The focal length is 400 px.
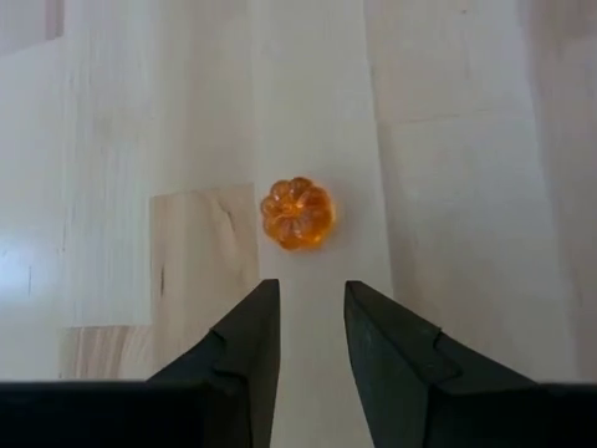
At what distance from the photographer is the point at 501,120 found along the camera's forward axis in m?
0.124

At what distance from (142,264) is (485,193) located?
0.120m

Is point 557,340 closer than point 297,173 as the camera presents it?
Yes

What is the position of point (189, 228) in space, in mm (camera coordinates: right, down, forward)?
(-40, 2, 145)

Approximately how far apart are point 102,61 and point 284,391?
0.492ft

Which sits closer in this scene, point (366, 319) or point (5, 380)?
point (366, 319)

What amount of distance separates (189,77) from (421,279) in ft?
0.367

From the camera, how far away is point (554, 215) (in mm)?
117

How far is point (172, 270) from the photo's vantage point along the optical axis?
14.5 centimetres

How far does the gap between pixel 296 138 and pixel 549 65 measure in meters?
0.079

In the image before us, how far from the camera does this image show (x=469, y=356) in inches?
2.65

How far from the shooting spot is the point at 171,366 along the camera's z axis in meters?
0.062

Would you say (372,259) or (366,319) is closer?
(366,319)

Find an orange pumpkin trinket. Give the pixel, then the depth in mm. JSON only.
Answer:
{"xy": [299, 213], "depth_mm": 128}

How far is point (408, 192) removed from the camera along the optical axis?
0.128 m

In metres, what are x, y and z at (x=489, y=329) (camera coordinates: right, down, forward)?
(0.054, 0.030, 0.117)

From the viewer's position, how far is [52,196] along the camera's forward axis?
0.163 metres

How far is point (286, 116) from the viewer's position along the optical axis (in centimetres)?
14.1
